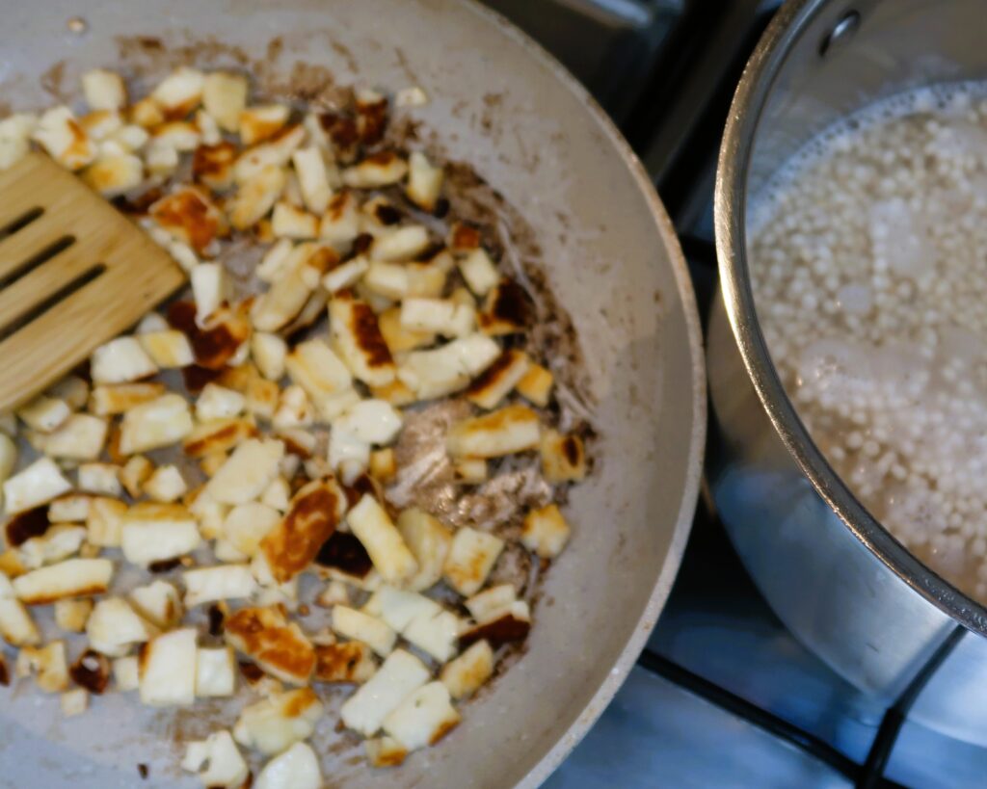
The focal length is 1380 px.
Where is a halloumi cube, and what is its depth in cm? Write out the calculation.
Location: (303, 529)
Edges: (272, 575), (335, 483)
Span in the image = sqrt((335 - 272)^2 + (575 - 483)^2) = 112 px
Real span ≈ 2.9 cm
Distance from the camera = focal length * real span / span in the image = 1380 * 2.9 / 112 = 35.7 cm
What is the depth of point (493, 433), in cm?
36.8
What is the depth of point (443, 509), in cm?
37.3
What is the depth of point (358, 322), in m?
0.38
